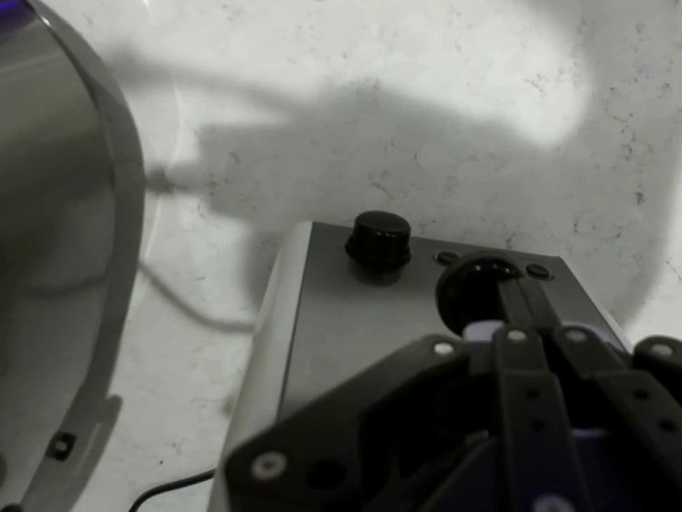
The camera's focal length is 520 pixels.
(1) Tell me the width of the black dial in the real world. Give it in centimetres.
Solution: 3.0
